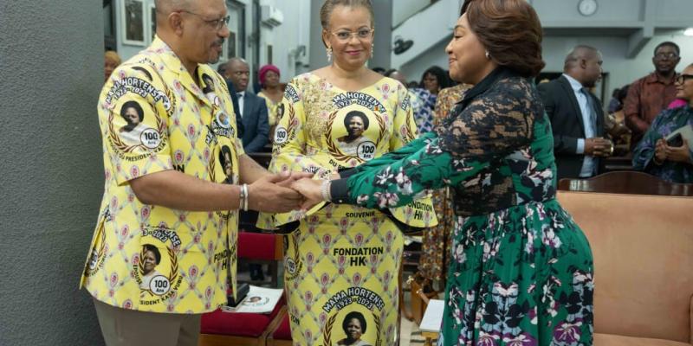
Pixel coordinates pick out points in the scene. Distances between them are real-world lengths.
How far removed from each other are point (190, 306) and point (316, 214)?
24.4 inches

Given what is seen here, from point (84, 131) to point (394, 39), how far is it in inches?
473

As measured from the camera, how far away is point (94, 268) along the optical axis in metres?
1.59

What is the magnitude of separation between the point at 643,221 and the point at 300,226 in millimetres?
1538

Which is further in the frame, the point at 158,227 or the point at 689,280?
the point at 689,280

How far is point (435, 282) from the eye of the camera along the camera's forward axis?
14.3ft

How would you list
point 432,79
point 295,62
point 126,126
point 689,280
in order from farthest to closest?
point 295,62
point 432,79
point 689,280
point 126,126

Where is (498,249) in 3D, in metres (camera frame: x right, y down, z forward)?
(0.39, 0.20, 1.51)

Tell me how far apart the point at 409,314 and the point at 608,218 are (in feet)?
6.05

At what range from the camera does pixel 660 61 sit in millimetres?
5637

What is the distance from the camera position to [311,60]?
6.00m

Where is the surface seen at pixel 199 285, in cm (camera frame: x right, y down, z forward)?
(-41, 31, 163)

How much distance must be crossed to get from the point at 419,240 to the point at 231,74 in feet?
7.84

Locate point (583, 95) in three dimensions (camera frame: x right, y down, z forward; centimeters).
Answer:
(164, -54, 405)

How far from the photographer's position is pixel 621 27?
11.6m

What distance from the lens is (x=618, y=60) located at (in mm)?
12664

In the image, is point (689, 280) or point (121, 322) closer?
point (121, 322)

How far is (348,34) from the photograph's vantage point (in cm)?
208

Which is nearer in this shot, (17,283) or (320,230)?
(17,283)

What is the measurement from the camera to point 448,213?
14.2 ft

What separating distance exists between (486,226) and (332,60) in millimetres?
1037

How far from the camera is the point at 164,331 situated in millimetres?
1627

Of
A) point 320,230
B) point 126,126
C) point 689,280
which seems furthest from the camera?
point 689,280
